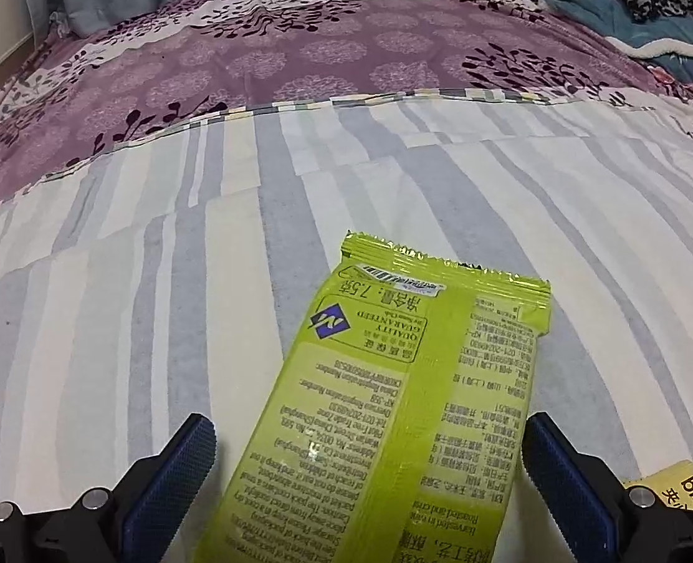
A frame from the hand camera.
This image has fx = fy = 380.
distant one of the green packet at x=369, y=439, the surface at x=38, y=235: the surface at x=38, y=235
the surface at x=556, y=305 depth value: 6 inches
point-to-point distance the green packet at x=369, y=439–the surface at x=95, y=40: 45 inches
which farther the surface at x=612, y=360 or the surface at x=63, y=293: the surface at x=63, y=293
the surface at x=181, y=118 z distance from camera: 15 inches
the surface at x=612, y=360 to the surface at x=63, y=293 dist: 11 inches
